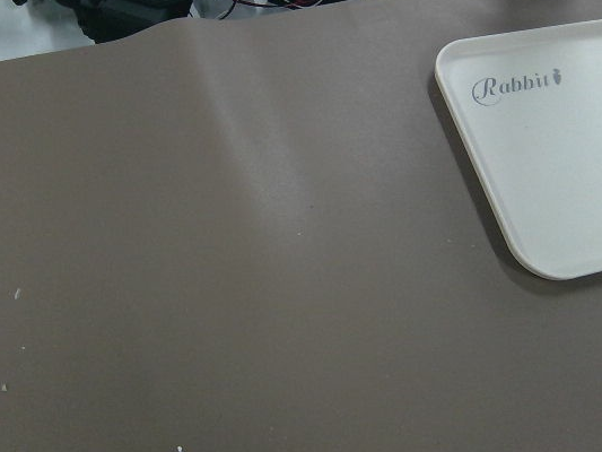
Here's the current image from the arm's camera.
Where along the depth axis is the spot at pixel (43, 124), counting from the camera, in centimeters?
Approximately 40.0 cm
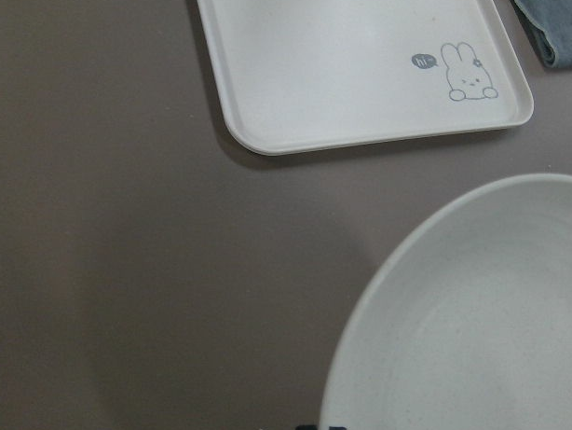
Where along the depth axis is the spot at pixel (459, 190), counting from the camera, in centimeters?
Approximately 37.4 cm
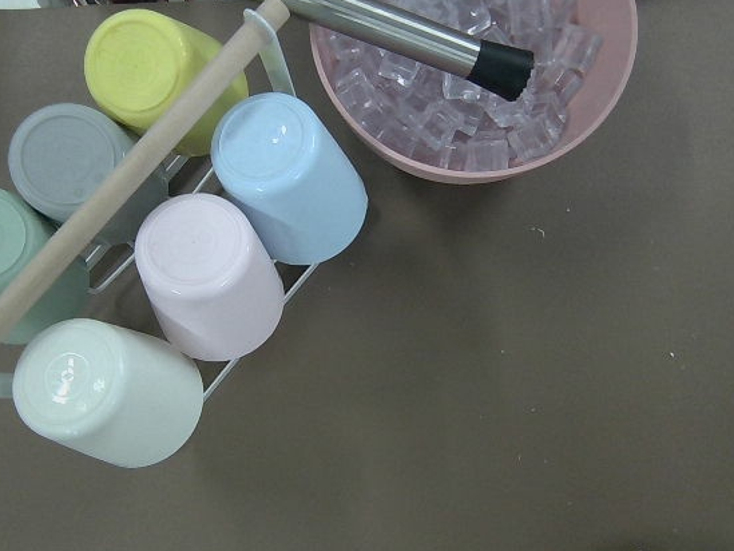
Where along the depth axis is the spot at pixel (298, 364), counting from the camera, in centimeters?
Approximately 44.0 cm
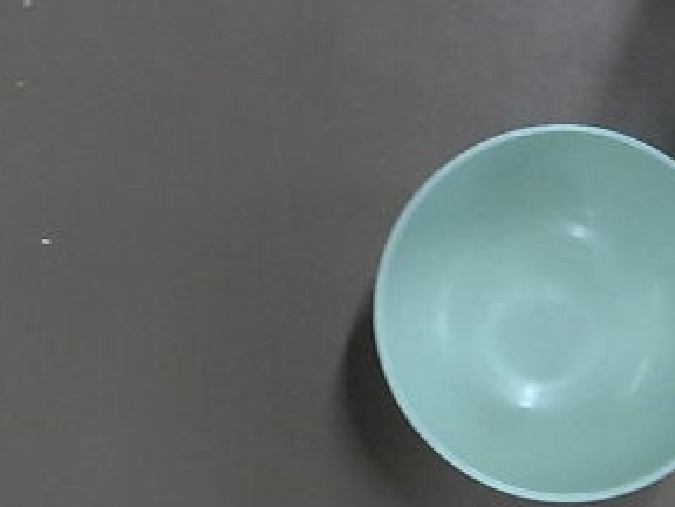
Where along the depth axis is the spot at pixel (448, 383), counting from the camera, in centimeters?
Approximately 41.1 cm
